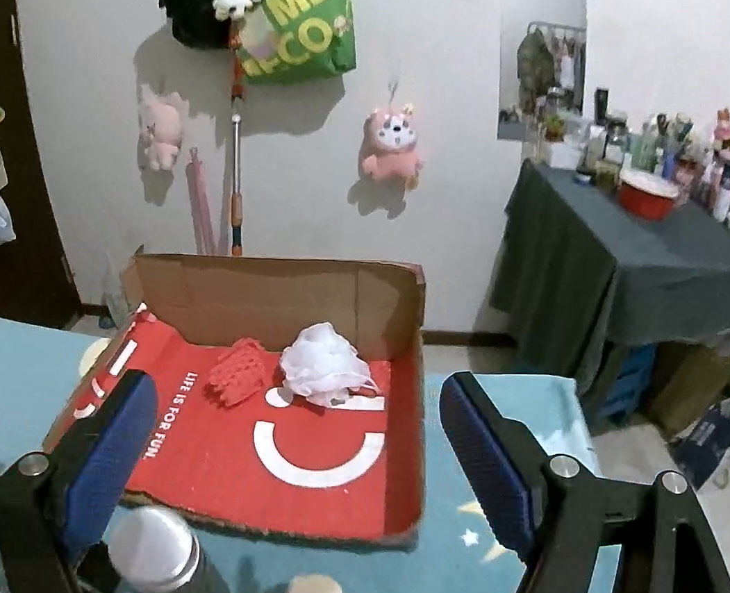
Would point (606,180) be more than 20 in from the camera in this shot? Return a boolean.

true

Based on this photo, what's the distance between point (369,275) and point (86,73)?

55.4 in

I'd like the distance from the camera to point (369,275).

About 18.6 in.

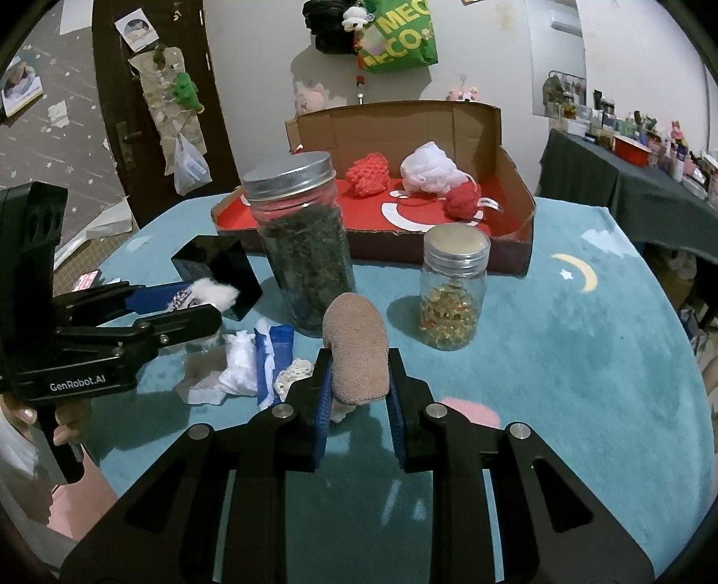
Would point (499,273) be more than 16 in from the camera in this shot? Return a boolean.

false

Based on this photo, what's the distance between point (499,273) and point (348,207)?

8.9 in

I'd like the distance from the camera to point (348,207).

About 14.9 in.

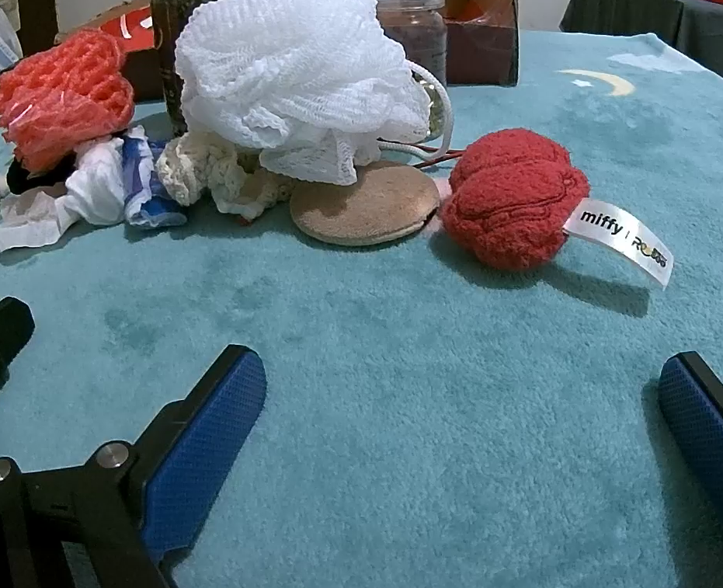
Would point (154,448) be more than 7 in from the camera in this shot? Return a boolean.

false

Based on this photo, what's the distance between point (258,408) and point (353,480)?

1.2 in

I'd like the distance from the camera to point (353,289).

About 5.6 in.

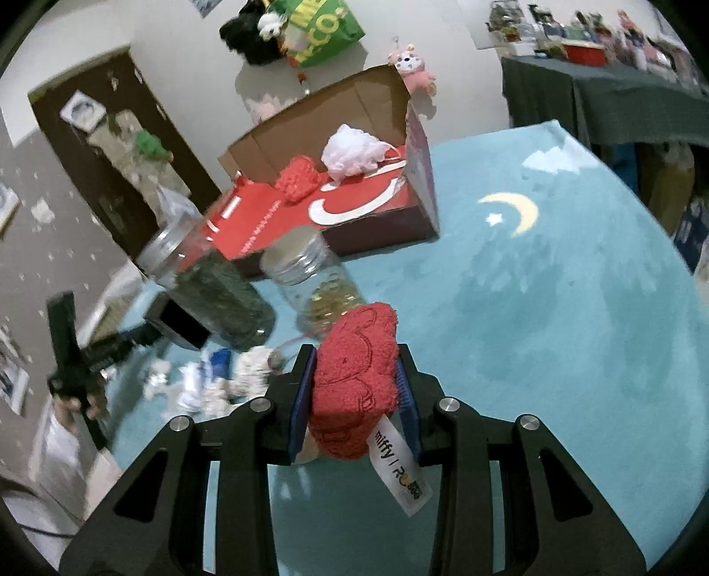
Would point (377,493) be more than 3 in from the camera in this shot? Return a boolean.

true

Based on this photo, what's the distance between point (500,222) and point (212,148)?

69.8 in

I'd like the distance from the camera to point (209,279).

About 7.2 in.

